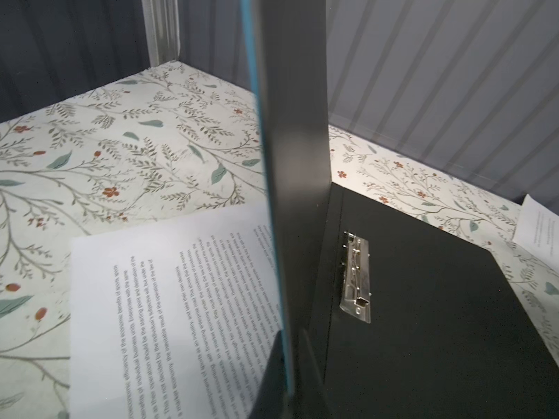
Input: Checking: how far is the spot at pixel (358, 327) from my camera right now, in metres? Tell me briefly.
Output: The z-distance from the camera to the spot at pixel (358, 327) is 0.204 metres.
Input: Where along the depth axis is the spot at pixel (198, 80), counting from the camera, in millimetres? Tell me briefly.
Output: The distance between the lens and the spot at pixel (198, 80) is 467 millimetres.
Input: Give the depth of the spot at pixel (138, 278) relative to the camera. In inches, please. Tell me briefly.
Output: The camera sees the spot at pixel (138, 278) at a depth of 8.0 inches.
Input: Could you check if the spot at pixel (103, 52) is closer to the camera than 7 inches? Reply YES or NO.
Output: NO
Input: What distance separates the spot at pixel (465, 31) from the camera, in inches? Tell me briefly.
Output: The camera sees the spot at pixel (465, 31) at a depth of 14.5 inches.
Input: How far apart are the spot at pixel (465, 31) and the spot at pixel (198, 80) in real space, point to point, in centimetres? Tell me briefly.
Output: The distance from the spot at pixel (465, 31) to the spot at pixel (198, 80) is 47.2 centimetres.
